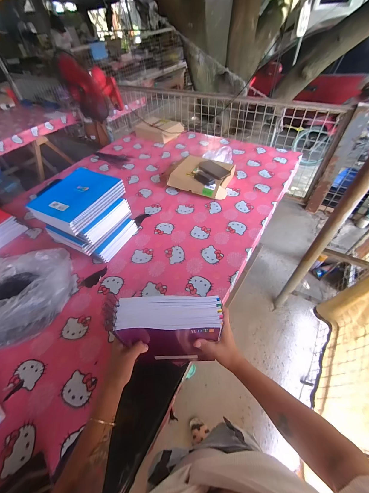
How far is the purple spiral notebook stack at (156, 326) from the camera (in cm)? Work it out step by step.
Opposite edges: (104, 324), (222, 327)
True size: about 27.6 cm
Size in pixels = sqrt((222 - 104)^2 + (327 - 324)^2) = 118 px
Focal length: about 200 px
Depth = focal length * true size / size in pixels = 200 * 27.6 / 118 = 46.8 cm
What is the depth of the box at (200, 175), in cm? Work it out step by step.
Opposite edges: (170, 168), (228, 184)
True size: about 31.6 cm
Size in pixels = sqrt((228 - 170)^2 + (184 - 168)^2) = 60 px
Depth = focal length * true size / size in pixels = 200 * 31.6 / 60 = 105.3 cm
